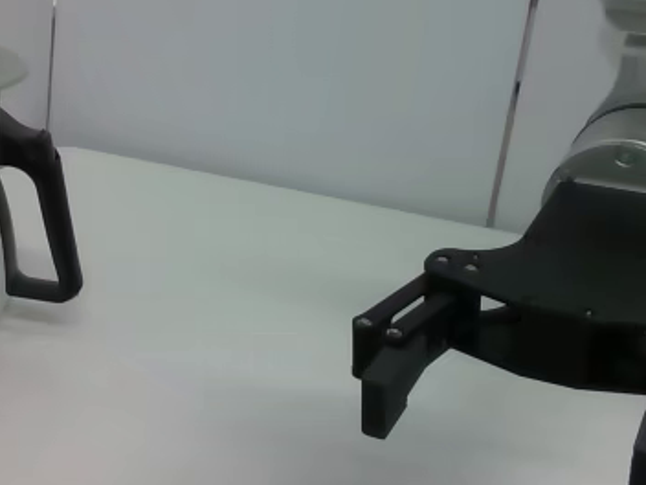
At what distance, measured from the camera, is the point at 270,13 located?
2.952ft

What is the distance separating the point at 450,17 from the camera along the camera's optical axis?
0.88 meters

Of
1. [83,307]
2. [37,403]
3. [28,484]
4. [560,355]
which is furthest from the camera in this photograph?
[83,307]

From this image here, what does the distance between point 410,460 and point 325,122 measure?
1.435 ft

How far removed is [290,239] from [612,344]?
473mm

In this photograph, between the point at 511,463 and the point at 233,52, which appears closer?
the point at 511,463

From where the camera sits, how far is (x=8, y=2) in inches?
33.55

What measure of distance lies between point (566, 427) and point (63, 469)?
0.851 feet

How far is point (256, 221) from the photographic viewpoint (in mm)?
828

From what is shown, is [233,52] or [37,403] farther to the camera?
[233,52]

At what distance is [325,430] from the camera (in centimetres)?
54.7

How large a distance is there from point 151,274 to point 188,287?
0.03m

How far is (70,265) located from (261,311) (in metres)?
0.13

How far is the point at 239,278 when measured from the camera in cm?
71.7

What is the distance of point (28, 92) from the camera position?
3.041 ft

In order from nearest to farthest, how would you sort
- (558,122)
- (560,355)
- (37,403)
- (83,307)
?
(560,355), (37,403), (83,307), (558,122)

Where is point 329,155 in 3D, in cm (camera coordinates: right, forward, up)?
(0.5, 92.5, 7.3)

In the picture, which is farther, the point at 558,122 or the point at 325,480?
the point at 558,122

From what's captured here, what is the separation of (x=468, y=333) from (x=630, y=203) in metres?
0.08

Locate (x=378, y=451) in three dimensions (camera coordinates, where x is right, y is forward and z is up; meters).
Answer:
(0.027, 0.535, -0.099)

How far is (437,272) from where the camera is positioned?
1.196ft

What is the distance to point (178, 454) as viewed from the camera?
1.664 ft

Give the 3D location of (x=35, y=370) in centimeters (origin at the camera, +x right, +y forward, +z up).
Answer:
(-14.5, 56.4, -6.4)
